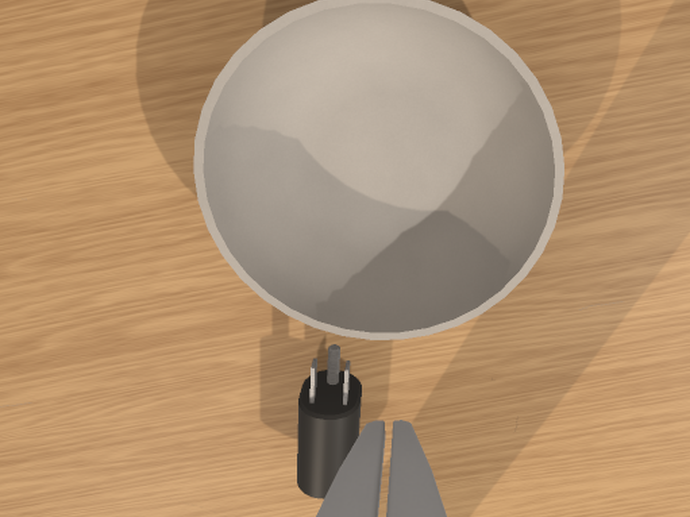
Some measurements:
Looking down the gripper's axis, the fingertips are behind the plug by 98 mm.
Relative to the gripper, the plug is on the left.
The side offset from the fingertips to the spot at [556, 400] works out to 63 mm to the right.
In the pointing direction, the distance still to close between the jaws and the bowl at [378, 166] is 122 mm.
